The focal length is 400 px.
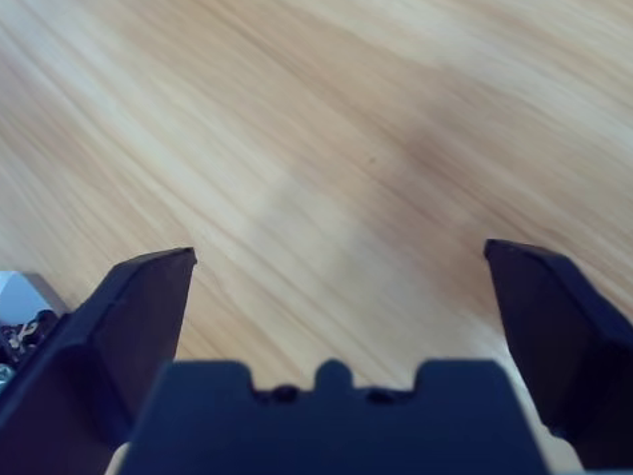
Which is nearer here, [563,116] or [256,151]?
[563,116]

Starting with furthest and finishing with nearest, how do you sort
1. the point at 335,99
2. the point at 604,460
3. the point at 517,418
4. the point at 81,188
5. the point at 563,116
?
1. the point at 81,188
2. the point at 335,99
3. the point at 563,116
4. the point at 604,460
5. the point at 517,418

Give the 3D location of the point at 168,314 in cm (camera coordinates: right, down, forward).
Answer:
(-3.9, 2.1, 10.6)

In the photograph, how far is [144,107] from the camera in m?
0.218

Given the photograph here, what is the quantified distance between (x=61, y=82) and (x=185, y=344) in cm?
16.9

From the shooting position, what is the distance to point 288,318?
182 millimetres

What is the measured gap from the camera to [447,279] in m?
0.159

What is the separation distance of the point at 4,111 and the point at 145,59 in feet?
0.360

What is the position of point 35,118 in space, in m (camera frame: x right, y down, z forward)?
(-0.166, -0.070, 0.245)

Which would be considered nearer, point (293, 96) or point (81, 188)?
point (293, 96)

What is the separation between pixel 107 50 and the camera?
229mm

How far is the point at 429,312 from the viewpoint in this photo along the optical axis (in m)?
0.160

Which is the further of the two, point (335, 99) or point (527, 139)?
point (335, 99)

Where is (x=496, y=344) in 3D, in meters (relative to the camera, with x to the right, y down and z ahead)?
(0.071, 0.042, 0.151)

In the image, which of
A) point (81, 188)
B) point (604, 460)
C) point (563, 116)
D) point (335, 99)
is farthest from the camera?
point (81, 188)

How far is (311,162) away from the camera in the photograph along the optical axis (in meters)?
0.183

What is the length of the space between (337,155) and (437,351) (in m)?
0.095

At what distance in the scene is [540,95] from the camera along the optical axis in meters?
0.153

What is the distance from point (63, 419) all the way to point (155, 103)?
0.182 metres

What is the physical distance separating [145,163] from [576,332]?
0.207 metres

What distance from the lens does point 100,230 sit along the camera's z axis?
223 mm

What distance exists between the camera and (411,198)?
16.7 centimetres

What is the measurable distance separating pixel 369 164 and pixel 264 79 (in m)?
0.067
